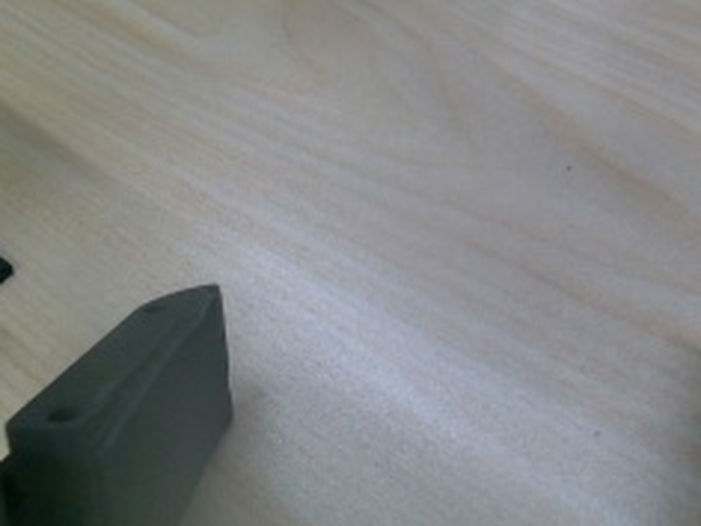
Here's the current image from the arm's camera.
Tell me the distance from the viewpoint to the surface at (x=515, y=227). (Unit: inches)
5 inches from the camera.
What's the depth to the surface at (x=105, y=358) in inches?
The depth is 3 inches.
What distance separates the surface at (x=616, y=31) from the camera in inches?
It's about 6 inches away.
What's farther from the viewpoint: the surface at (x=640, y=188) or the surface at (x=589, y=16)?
The surface at (x=589, y=16) is further away.
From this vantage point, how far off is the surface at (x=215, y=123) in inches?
Depth: 5 inches.
